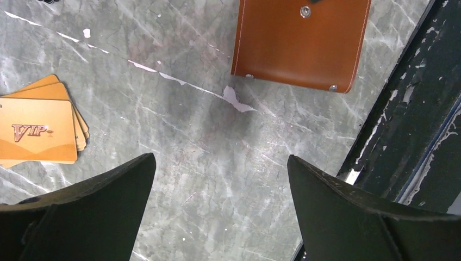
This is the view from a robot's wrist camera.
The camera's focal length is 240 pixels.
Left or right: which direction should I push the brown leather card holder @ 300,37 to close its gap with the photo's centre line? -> left
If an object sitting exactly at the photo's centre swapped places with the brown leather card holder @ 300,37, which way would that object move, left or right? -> right
